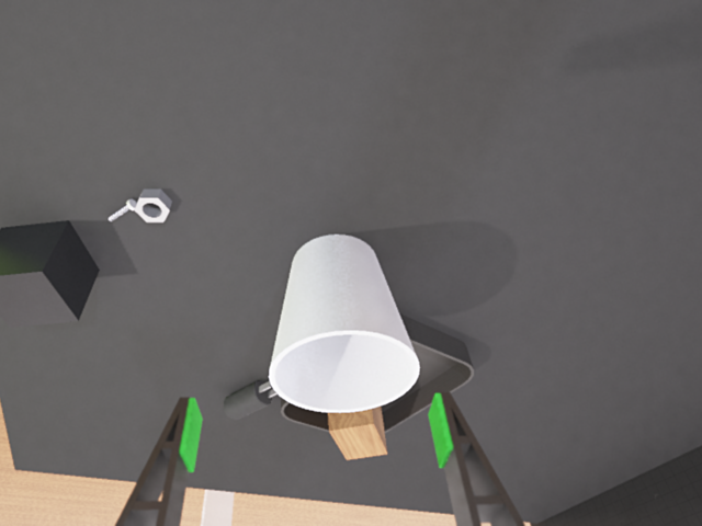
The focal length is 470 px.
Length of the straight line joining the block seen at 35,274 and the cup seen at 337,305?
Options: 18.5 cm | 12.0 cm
18.5 cm
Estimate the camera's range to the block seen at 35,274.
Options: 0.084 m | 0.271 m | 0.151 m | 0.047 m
0.271 m
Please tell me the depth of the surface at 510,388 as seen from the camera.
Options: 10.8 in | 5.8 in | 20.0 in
20.0 in
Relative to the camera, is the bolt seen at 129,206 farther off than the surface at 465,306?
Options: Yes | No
No
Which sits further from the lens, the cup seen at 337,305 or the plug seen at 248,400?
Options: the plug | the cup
the plug
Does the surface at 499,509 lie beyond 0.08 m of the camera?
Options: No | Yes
Yes
